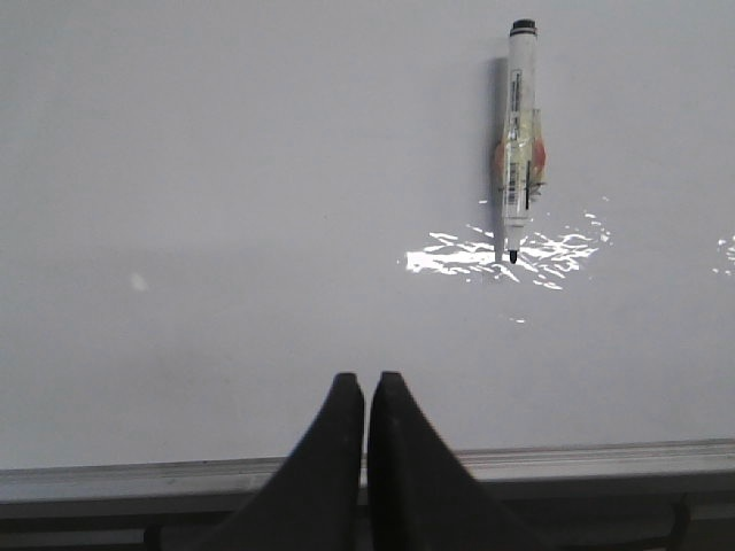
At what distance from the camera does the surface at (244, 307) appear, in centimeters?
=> 33.5
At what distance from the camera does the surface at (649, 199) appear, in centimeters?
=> 33.9
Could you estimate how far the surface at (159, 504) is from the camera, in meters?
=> 0.334
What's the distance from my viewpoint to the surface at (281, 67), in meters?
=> 0.339
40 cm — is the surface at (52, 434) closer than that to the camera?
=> yes
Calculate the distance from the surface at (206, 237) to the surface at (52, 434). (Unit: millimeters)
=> 144
